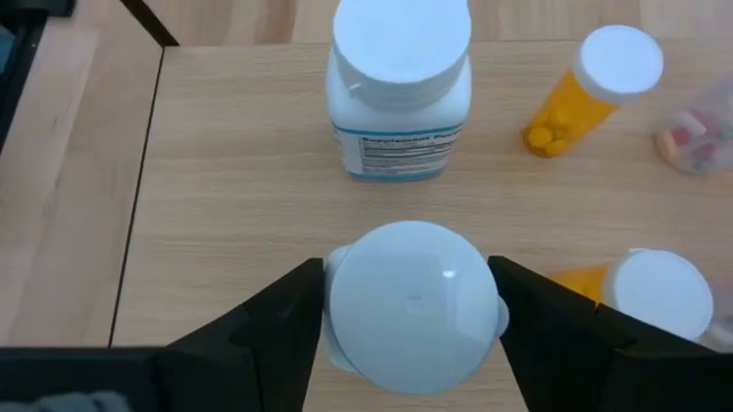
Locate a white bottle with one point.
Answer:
(412, 308)

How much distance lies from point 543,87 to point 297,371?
0.587 ft

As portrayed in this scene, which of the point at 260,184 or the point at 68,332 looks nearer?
the point at 260,184

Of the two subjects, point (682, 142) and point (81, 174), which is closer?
point (682, 142)

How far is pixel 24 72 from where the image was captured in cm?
25.9

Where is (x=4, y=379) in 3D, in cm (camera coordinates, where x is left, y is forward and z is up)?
(3.5, 3.5, -1.6)

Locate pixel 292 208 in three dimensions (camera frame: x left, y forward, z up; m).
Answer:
(0.037, 0.178, 0.000)

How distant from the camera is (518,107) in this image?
18.6 cm

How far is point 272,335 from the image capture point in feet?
0.21

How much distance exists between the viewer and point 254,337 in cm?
6.1

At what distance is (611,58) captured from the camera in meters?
0.12

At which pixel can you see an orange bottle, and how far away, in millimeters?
[590,89], 125 millimeters

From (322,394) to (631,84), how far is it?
0.16m

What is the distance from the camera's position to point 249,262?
0.566 ft

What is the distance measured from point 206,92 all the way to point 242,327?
0.549ft

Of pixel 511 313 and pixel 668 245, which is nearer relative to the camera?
pixel 511 313

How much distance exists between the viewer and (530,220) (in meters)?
0.17

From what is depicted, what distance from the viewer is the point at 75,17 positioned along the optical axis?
26.9cm

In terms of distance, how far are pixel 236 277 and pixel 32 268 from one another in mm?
153
